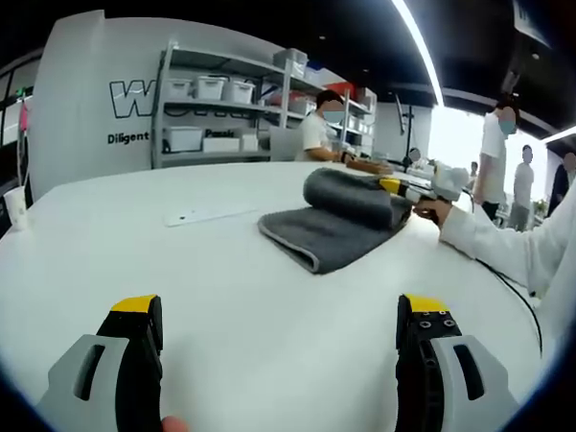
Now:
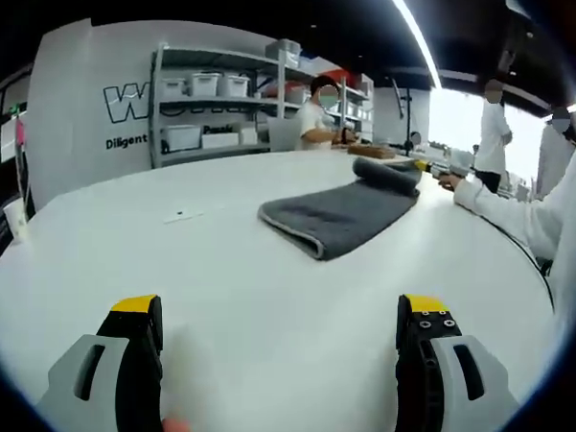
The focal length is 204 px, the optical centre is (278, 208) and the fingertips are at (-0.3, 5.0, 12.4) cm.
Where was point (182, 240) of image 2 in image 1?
[183, 244]
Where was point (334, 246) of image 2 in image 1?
[329, 261]
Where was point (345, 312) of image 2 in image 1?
[338, 324]
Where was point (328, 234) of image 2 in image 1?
[324, 249]
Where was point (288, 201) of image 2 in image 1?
[288, 214]
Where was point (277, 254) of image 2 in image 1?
[274, 266]
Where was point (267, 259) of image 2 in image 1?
[265, 270]
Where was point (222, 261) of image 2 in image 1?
[222, 268]
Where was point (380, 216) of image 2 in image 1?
[374, 234]
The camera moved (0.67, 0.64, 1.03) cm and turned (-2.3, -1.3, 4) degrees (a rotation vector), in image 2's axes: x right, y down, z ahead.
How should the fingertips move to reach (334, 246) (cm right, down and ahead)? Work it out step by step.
In image 1: (329, 261)
Lens distortion: small
Corrected for the turn = (329, 261) rotated by (2.3, 1.3, -4) degrees = (337, 249)
Shift in x = 337 - 334 = 3 px, too small to triangulate
Depth: about 21.3 cm
Right of the camera: about 6.2 cm
Down from the camera: about 4.1 cm
Offset = (right, down, depth) - fingertips = (6.2, 4.1, 21.3) - (-0.3, 5.0, 12.4) = (6.5, -0.9, 8.9) cm
Between the fingers? no
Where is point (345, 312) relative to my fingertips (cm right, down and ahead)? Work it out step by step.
In image 1: (338, 324)
Lens distortion: too large to triangulate
Depth: about 13.8 cm
Right of the camera: about 5.3 cm
Down from the camera: about 8.1 cm
Offset = (right, down, depth) - fingertips = (5.3, 8.1, 13.8) - (-0.3, 5.0, 12.4) = (5.6, 3.1, 1.4) cm
Between the fingers? no
